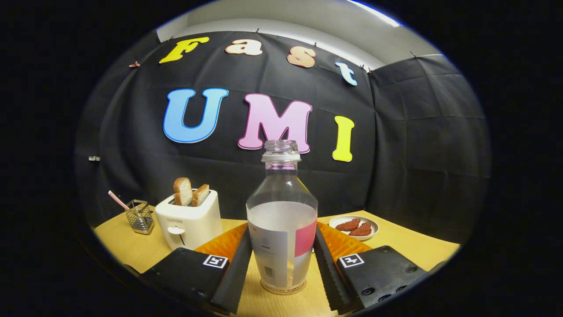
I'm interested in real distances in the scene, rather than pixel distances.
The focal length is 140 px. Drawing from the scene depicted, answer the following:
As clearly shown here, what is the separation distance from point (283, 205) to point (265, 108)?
1.992ft

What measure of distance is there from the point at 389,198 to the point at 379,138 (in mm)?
513

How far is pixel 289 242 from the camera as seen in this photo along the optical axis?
94 mm

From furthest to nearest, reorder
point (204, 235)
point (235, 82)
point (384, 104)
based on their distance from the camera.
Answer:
point (384, 104)
point (235, 82)
point (204, 235)

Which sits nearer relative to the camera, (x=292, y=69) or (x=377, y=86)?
(x=292, y=69)

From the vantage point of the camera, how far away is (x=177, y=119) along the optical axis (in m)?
0.462

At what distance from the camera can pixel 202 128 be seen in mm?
509

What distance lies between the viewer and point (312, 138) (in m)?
0.699

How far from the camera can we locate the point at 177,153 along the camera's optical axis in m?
0.470

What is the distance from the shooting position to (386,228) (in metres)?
0.412

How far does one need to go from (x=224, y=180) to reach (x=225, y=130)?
0.233m

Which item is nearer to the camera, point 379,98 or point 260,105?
point 260,105

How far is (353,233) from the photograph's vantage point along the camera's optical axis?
396 millimetres

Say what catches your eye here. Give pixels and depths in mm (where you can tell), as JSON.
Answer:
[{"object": "white toaster", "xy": [189, 224], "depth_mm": 195}, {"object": "small wire basket", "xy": [140, 216]}, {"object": "yellow wooden table", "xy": [413, 246]}, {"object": "bottle", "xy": [282, 220], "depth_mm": 95}, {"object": "pale round disc", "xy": [283, 288]}, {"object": "small white plate", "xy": [373, 225], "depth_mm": 423}]

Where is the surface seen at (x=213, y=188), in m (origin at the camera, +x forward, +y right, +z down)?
(0.534, -0.297, 0.113)

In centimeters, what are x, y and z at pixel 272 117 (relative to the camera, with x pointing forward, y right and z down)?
(61.6, -6.4, -24.2)

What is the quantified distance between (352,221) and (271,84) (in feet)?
2.603

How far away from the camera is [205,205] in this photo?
0.871 feet
